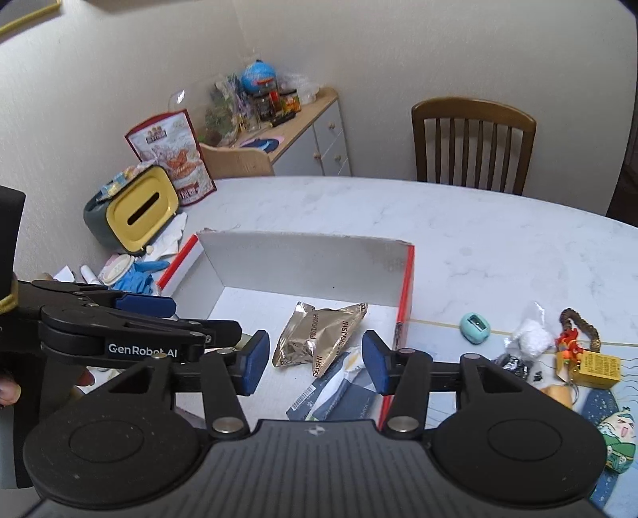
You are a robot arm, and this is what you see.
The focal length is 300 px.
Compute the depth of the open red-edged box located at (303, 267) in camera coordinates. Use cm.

36.3 cm or so.

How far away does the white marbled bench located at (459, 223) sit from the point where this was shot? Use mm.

That's 443 mm.

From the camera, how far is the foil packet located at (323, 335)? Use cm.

Close to 29.8 cm.

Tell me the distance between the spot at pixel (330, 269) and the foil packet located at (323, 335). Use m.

I'd say 0.084 m.

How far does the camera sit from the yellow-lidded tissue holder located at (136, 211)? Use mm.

The yellow-lidded tissue holder located at (136, 211) sits about 527 mm away.

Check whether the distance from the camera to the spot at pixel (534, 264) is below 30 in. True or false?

True

